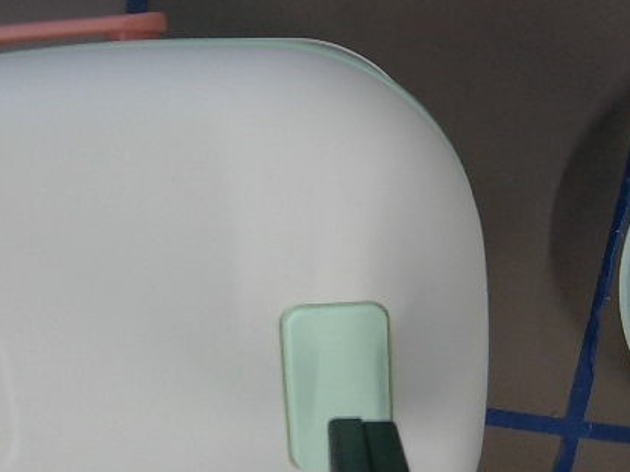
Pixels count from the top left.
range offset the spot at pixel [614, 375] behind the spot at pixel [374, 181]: 20.4 cm
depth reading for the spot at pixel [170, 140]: 15.9 cm
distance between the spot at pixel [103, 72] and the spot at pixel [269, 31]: 17.2 cm
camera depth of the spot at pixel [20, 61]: 16.9 cm
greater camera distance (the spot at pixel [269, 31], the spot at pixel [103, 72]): The spot at pixel [269, 31]
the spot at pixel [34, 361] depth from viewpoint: 17.4 cm
